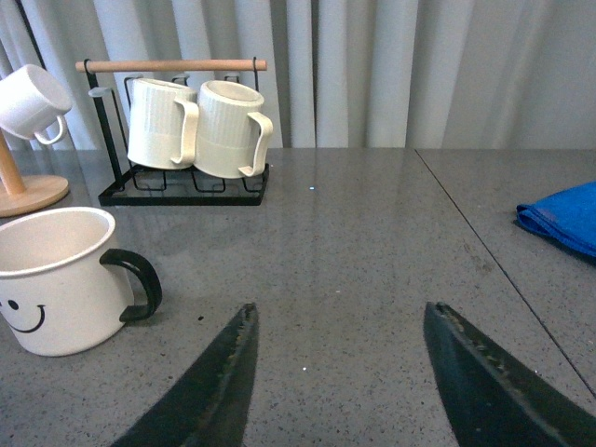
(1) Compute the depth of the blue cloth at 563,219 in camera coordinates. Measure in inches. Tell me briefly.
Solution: The z-distance from the camera to the blue cloth at 563,219 is 15.8 inches.
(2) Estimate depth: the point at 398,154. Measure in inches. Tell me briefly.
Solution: The estimated depth of the point at 398,154 from the camera is 26.2 inches.
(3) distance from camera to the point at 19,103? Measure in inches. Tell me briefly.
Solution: The point at 19,103 lies at roughly 17.4 inches from the camera.
